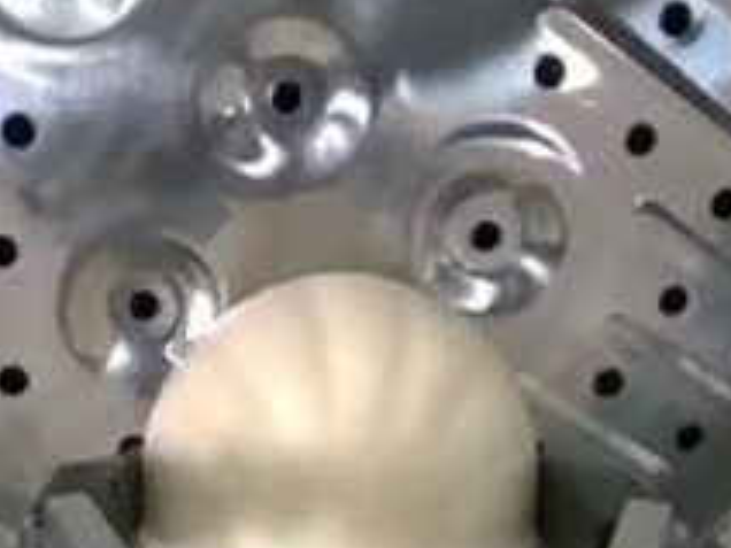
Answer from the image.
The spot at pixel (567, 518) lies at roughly 21.4 cm from the camera.
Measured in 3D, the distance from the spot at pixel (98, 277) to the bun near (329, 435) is 5.6 cm.
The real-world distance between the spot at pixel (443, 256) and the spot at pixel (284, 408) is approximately 4.5 cm.
